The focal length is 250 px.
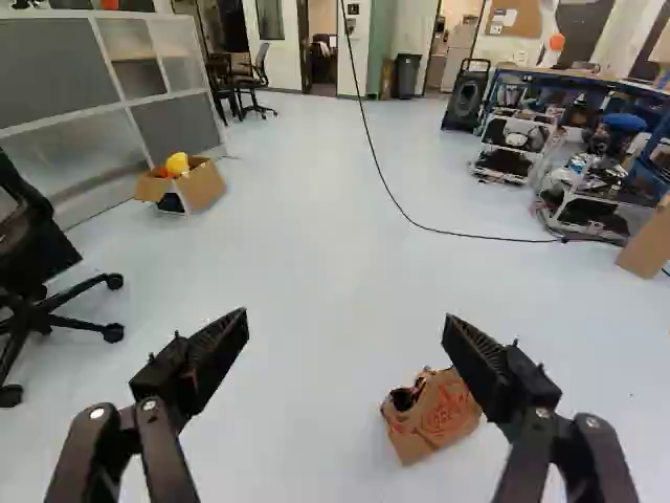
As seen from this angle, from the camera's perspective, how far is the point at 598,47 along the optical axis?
15.726 feet

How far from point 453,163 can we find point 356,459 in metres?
3.075

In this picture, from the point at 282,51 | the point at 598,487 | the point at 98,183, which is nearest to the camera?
the point at 598,487

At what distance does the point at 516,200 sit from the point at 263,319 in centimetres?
239.5

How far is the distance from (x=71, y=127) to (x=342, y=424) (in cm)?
228.7

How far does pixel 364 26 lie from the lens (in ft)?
17.585

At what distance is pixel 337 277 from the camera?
1439 millimetres

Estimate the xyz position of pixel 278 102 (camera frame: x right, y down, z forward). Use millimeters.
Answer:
(-1535, -3805, 5914)

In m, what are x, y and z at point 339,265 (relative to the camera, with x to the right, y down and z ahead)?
(-0.023, 0.024, 1.517)

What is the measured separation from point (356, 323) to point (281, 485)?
647 millimetres

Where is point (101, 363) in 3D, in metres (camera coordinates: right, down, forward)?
(-1.005, 0.421, 1.010)

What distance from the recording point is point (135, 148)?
1880mm

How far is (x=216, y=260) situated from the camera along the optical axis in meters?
1.522

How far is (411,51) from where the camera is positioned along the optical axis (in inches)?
239.68

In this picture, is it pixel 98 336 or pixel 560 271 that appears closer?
pixel 98 336

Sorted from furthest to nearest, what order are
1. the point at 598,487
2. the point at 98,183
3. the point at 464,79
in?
the point at 464,79 → the point at 98,183 → the point at 598,487

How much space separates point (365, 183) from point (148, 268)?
1866 millimetres

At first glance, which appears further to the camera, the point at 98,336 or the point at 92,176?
the point at 92,176

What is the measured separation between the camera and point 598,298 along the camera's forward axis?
1.366 metres

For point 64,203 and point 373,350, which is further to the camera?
point 64,203

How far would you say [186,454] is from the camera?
2.599ft

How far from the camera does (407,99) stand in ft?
22.205

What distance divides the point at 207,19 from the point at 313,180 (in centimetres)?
765.4
